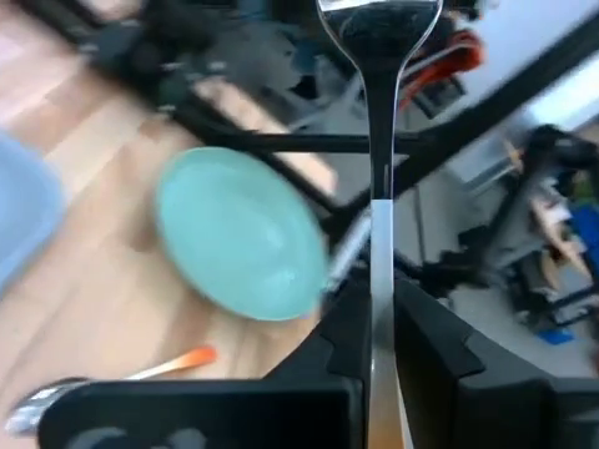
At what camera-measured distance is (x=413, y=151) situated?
0.572 meters

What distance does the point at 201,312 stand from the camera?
0.450 meters

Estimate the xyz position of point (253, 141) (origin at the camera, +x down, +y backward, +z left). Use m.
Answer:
(-0.121, -0.602, 0.065)

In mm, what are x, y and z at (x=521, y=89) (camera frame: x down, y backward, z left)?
(-171, -480, -278)

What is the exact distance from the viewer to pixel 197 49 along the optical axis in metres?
0.545

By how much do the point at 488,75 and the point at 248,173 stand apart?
434.7cm

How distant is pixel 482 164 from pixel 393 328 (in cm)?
515.6

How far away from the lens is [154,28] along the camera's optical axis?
1.725ft

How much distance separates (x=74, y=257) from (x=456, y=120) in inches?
18.84

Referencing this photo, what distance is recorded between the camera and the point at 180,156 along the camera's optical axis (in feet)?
1.840

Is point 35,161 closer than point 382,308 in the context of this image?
No

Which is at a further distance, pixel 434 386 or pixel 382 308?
pixel 382 308

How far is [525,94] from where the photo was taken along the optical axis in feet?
1.576

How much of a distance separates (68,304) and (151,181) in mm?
183

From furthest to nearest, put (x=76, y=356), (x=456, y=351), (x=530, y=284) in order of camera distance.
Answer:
1. (x=530, y=284)
2. (x=76, y=356)
3. (x=456, y=351)

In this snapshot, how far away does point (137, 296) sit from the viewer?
413 millimetres

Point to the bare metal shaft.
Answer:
(376, 327)

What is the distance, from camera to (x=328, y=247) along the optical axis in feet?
2.195
